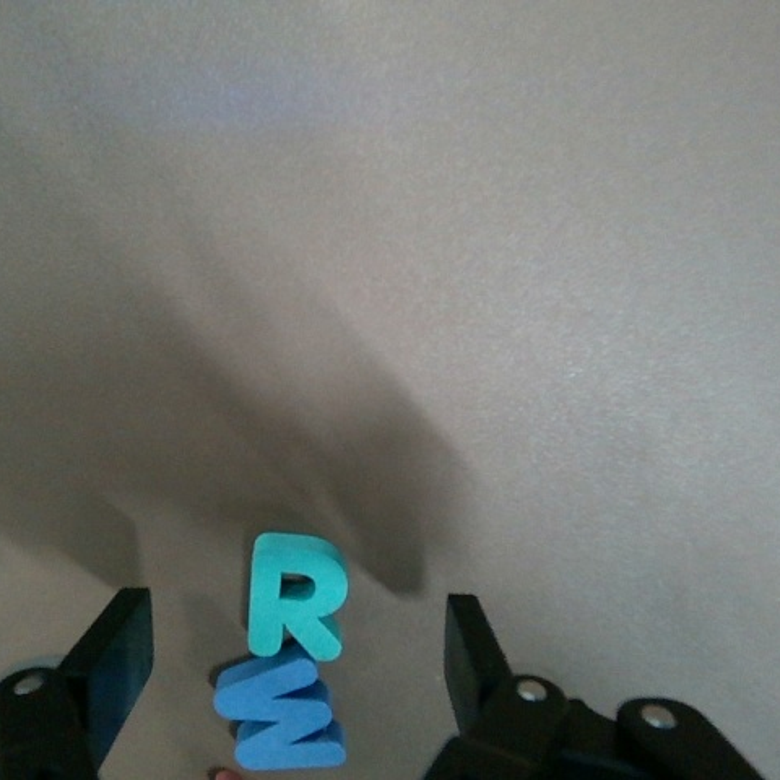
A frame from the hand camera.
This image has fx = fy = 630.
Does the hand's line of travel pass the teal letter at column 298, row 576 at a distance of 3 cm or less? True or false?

True.

